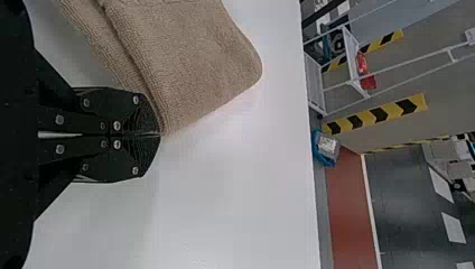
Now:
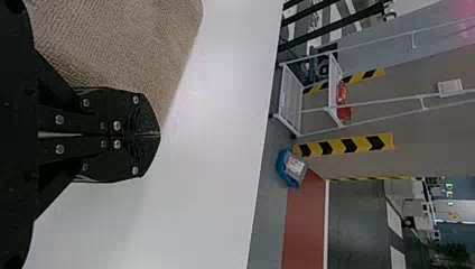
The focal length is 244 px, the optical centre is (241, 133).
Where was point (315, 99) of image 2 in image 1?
[335, 75]
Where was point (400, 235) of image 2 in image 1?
[451, 200]
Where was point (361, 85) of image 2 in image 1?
[380, 52]
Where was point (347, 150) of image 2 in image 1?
[378, 120]
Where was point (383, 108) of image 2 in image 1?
[408, 70]
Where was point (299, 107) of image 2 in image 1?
[320, 86]
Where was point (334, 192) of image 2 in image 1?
[371, 165]
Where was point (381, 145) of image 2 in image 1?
[413, 107]
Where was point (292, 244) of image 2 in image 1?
[339, 222]
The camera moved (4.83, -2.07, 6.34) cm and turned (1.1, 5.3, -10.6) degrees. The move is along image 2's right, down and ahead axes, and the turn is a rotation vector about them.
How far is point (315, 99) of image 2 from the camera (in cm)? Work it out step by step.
Same point in image 1: (335, 75)
Lens distortion: small
Corrected for the turn = (335, 75) rotated by (-1.1, -5.3, 10.6) degrees = (318, 97)
Disparity in x = 318 − 315 = 3 px, too small to triangulate
Estimated depth ≈ 229.8 cm
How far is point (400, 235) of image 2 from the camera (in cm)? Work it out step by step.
Same point in image 1: (451, 200)
Lens distortion: small
Corrected for the turn = (451, 200) rotated by (-1.1, -5.3, 10.6) degrees = (401, 234)
Disparity in x = 401 − 400 = 1 px, too small to triangulate
Estimated depth ≈ 639.7 cm
